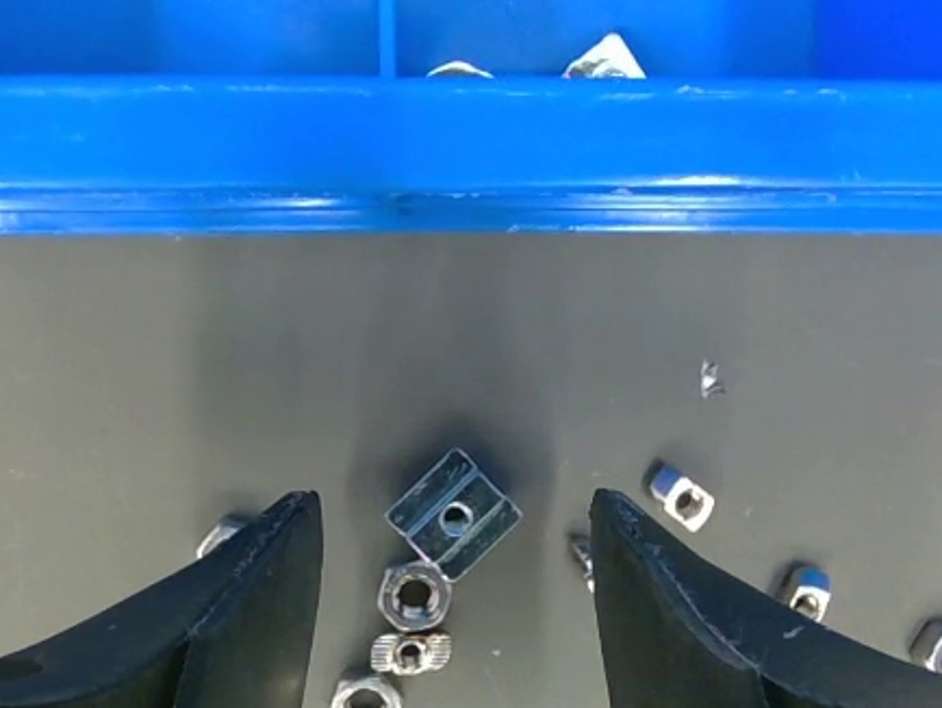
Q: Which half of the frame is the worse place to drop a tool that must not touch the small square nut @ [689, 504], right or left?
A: right
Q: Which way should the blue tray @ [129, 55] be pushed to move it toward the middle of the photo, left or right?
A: right
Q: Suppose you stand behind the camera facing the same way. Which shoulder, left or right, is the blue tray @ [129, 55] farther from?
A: right
